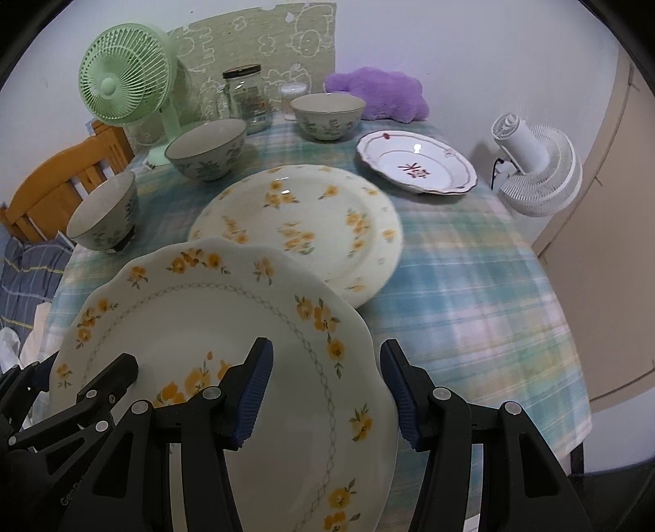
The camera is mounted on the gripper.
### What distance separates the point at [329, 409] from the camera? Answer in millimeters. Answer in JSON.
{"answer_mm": 102}

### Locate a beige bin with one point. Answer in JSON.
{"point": null}

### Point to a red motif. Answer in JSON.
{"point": [417, 171]}

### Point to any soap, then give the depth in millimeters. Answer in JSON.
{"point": null, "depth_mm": null}

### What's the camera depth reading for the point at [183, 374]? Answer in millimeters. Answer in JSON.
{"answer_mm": 121}

